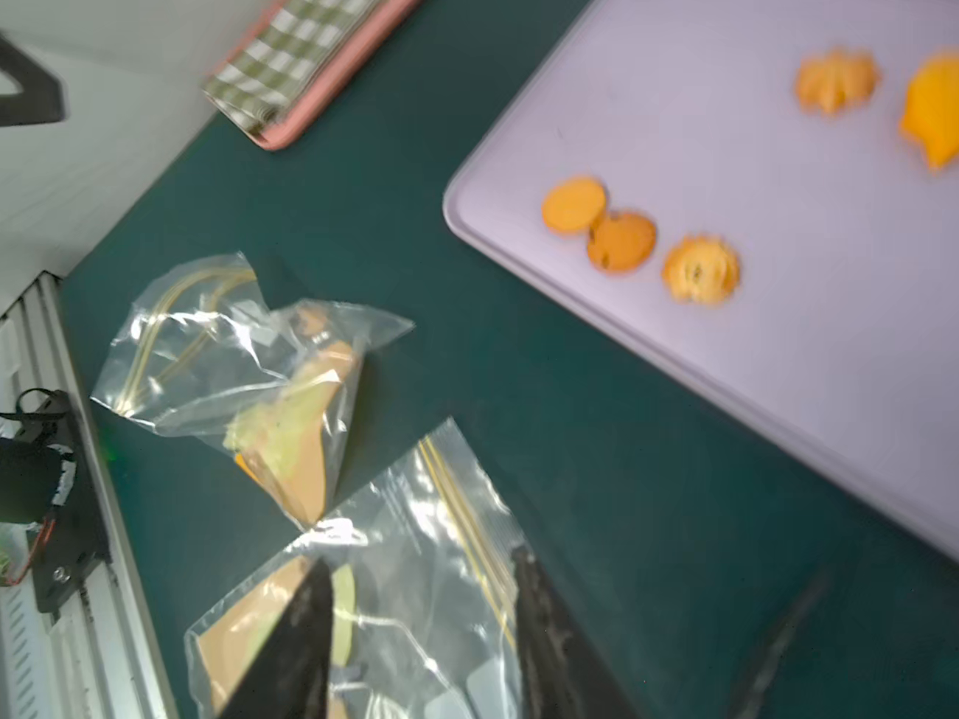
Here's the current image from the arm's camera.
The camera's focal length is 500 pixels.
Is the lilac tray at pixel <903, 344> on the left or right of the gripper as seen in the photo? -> Right.
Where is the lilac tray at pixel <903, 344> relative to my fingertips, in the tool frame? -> Right by 23.9 cm / down by 3.7 cm / forward by 15.3 cm.
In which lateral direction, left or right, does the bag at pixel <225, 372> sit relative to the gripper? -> Left.
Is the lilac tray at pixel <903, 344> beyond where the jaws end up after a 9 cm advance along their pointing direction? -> Yes.
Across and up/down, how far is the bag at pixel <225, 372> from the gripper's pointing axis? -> Left by 15.0 cm / down by 12.0 cm.
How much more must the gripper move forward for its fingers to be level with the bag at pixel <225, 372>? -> Approximately 25.6 cm.
